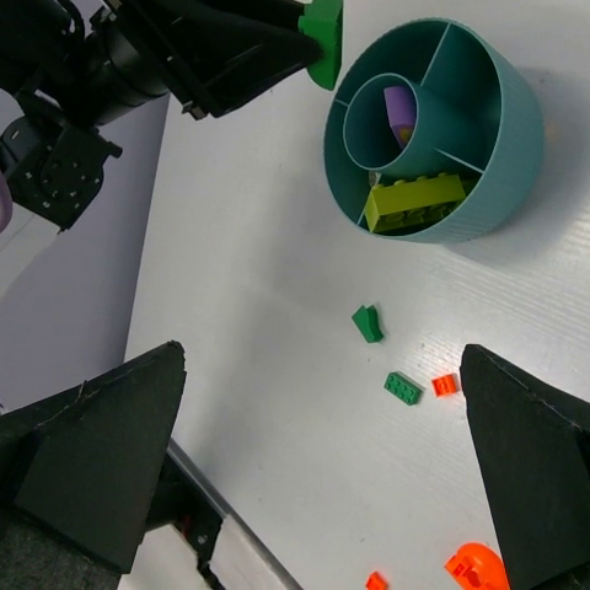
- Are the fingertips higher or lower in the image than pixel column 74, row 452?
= Higher
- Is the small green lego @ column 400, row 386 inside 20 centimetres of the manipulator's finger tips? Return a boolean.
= False
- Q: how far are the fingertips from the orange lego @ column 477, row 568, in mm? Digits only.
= 332
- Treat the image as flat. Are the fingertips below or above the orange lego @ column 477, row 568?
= Above
